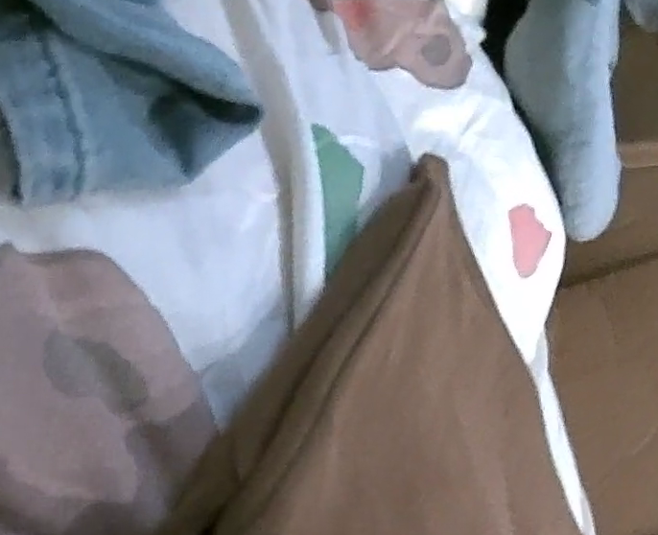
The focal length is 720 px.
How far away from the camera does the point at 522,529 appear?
1.204 feet

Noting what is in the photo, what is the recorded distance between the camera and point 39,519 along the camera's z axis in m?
0.123

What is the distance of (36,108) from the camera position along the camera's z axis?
149 mm

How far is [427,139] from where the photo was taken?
17.53 inches

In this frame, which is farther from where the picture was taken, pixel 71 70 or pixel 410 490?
pixel 410 490

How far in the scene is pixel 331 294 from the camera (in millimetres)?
248

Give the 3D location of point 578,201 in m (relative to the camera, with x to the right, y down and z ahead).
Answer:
(0.219, -0.064, 0.598)

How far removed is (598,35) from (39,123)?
502 mm

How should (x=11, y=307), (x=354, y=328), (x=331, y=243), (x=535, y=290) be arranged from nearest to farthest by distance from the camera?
1. (x=11, y=307)
2. (x=354, y=328)
3. (x=331, y=243)
4. (x=535, y=290)

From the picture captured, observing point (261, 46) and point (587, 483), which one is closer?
point (261, 46)

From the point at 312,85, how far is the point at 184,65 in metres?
0.139

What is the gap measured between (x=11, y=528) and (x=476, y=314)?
0.306 meters

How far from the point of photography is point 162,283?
7.29 inches

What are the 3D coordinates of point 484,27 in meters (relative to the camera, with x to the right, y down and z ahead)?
(0.137, -0.212, 0.585)

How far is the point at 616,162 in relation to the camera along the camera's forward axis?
0.613m

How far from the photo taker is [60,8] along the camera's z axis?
14.4cm

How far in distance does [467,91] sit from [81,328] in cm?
38.3

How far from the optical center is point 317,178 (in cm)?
26.2

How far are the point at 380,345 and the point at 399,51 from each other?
0.270 m

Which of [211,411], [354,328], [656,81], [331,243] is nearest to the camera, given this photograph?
[211,411]

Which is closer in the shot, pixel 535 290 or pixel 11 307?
pixel 11 307

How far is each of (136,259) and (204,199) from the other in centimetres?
4.1

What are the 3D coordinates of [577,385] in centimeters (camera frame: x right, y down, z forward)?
(27.4, 11.9, 73.6)
